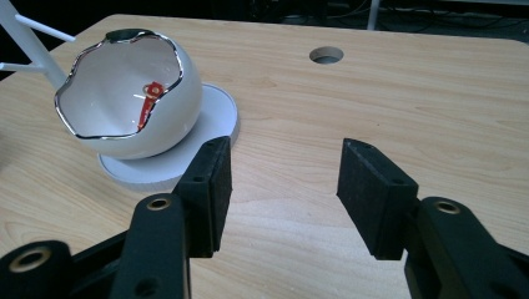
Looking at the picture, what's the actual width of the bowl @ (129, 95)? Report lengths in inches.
Somewhere near 4.9 in.
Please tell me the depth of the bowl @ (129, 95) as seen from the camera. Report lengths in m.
0.317 m or so.
